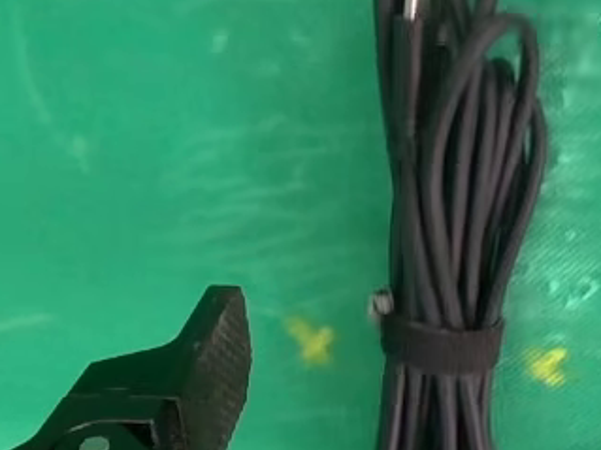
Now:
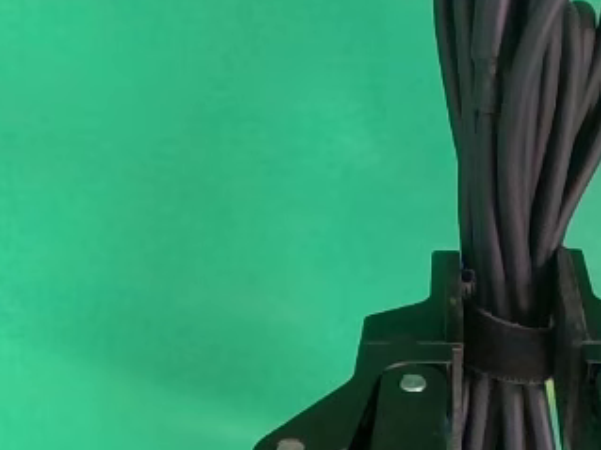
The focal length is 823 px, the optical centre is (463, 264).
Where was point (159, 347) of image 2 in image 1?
out of view
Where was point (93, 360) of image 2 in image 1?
out of view
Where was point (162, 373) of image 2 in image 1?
out of view
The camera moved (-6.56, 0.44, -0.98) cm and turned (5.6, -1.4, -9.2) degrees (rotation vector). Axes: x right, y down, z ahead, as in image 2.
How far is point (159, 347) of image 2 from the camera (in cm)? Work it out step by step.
Match in image 1: out of view, so can't triangulate
Depth by eye ~ 25.0 cm
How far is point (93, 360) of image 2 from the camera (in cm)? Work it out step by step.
Match in image 1: out of view, so can't triangulate
Depth by eye ~ 25.5 cm
